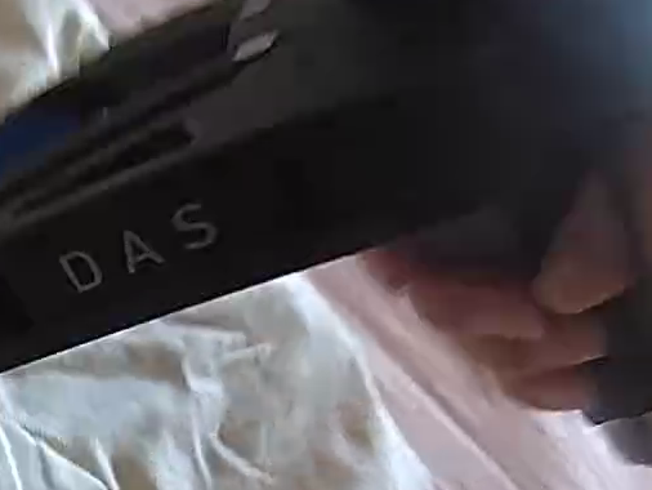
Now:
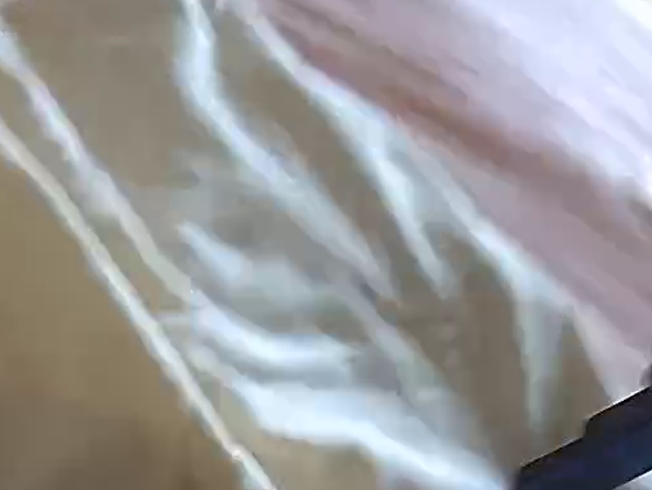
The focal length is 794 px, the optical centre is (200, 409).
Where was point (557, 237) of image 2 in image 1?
[369, 290]
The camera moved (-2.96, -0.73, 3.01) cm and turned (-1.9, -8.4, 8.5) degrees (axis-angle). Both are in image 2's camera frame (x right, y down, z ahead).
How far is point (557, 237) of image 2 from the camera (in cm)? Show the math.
In image 1: (369, 290)
Lens distortion: too large to triangulate
Depth ≈ 27.7 cm
